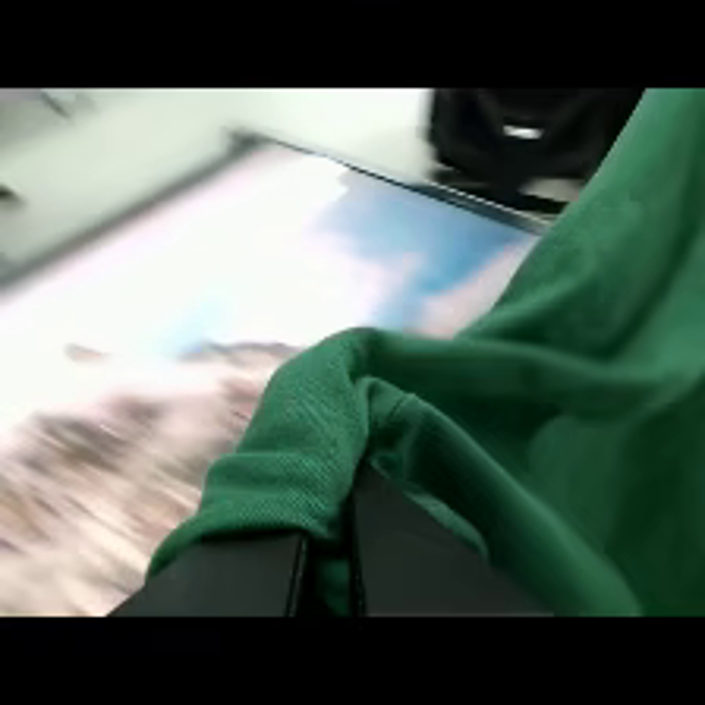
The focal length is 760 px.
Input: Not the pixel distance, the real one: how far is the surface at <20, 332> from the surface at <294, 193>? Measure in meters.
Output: about 0.503 meters
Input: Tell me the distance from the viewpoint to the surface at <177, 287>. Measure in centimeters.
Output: about 108.2 centimeters
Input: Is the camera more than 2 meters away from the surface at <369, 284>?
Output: no
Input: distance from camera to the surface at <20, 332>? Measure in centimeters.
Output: about 100.0 centimeters
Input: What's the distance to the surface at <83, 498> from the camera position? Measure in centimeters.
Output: about 81.1 centimeters
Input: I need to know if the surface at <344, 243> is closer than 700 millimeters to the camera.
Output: no
